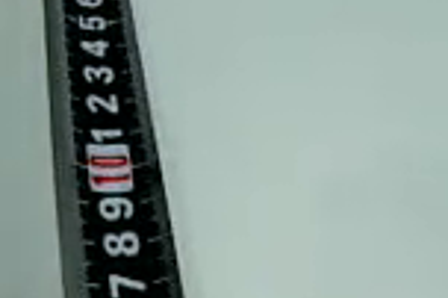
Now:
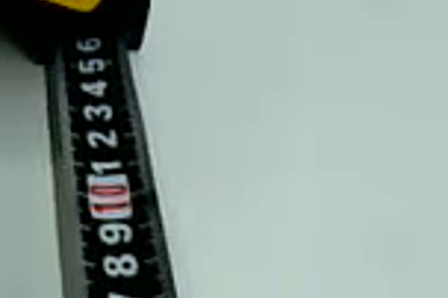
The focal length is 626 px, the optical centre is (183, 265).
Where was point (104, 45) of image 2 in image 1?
out of view
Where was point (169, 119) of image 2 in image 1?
out of view
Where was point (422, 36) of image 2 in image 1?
out of view
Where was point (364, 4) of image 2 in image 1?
out of view
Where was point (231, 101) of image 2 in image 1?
out of view
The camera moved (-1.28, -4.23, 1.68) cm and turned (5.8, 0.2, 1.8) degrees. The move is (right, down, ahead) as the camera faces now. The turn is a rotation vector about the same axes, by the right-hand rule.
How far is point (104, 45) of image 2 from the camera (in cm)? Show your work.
Match in image 1: out of view, so can't triangulate
Depth ≈ 18.2 cm
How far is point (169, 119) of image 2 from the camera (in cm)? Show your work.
Match in image 1: out of view, so can't triangulate
Depth ≈ 17.8 cm
